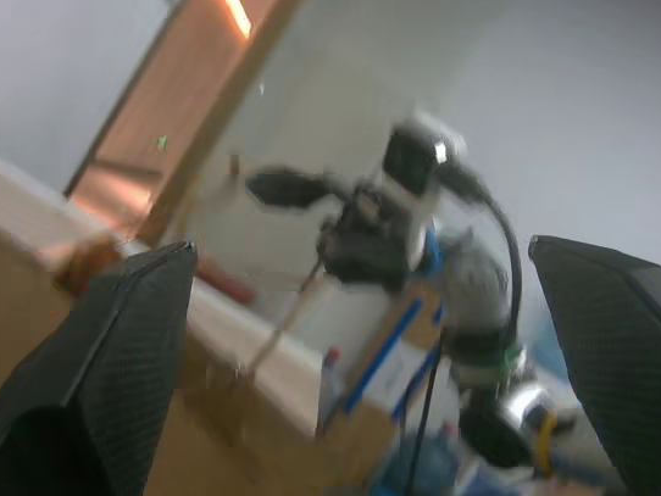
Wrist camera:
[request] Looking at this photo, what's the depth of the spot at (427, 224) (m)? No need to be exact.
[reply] 0.38m
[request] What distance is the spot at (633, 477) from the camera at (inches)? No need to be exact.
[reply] 3in
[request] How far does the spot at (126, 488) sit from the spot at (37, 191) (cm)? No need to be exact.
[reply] 88cm
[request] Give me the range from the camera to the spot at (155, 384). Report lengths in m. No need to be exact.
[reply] 0.08m
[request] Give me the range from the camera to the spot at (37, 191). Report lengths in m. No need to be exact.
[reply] 0.80m
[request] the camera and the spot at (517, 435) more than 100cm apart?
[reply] no
